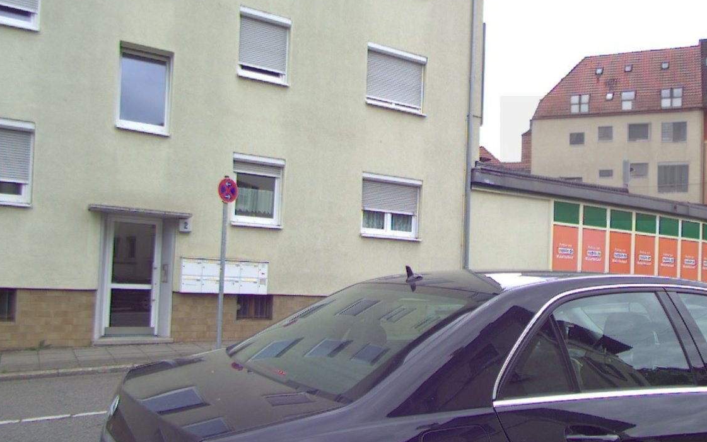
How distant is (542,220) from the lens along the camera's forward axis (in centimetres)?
1687

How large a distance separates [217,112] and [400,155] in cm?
432

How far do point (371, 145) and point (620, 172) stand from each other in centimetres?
4057

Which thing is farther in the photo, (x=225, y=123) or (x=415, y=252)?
(x=415, y=252)

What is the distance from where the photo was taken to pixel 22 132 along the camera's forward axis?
37.4 ft

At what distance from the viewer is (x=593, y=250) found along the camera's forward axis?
17.7 metres

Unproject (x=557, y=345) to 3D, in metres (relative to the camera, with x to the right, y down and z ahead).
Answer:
(1.21, 0.70, 3.54)

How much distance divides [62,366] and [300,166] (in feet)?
20.1

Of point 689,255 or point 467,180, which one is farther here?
point 689,255

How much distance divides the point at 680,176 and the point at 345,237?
4193 centimetres

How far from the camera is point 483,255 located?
1587 centimetres

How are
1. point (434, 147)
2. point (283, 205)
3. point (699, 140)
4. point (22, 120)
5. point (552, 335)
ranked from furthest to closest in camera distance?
point (699, 140) > point (434, 147) > point (283, 205) > point (22, 120) > point (552, 335)

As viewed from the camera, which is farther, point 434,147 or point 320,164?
point 434,147

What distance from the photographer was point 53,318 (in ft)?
37.1

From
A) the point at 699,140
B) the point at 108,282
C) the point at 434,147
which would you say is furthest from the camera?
the point at 699,140

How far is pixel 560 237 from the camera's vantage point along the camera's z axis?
674 inches

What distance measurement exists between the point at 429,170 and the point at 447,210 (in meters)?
1.06

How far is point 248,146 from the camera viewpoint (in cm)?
1308

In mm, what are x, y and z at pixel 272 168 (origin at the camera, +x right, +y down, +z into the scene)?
(-1667, -1046, 13427)

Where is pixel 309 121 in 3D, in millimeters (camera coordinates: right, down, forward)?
(-914, -2055, 13748)

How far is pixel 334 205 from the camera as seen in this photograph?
13882 mm

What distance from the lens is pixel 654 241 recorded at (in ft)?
62.4

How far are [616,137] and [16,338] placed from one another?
47691 mm
